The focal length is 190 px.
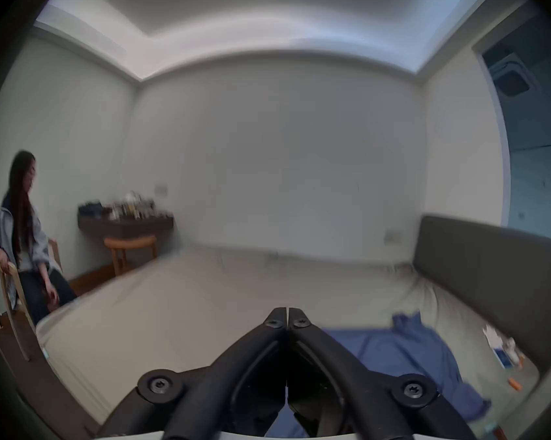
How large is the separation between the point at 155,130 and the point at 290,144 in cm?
148.8

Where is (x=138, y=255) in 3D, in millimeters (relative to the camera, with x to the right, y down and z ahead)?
(-1157, 284, 1274)

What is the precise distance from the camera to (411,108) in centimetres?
121.0

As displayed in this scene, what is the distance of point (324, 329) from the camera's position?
61.9cm

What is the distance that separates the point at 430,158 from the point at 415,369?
1659 millimetres

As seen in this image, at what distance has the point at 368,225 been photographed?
4.586 ft

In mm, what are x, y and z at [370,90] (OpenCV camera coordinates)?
(824, -1190, 1262)

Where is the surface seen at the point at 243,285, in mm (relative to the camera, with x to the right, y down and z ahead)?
(-174, 350, 944)

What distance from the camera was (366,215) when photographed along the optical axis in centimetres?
139.2

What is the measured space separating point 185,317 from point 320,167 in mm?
1336

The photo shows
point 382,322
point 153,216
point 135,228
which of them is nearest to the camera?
point 382,322

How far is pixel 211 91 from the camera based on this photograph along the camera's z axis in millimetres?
1483

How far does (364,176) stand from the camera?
1362 mm

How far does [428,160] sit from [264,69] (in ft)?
5.675

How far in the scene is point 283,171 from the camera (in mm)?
1458

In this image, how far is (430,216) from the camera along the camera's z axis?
3.780ft

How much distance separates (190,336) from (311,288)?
668mm

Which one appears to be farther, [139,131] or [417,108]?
[139,131]

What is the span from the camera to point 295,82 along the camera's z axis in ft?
4.483

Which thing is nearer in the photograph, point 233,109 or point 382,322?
point 382,322

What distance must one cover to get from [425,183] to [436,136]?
17.55 inches

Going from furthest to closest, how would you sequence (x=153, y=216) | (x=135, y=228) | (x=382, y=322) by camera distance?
(x=153, y=216) > (x=135, y=228) > (x=382, y=322)
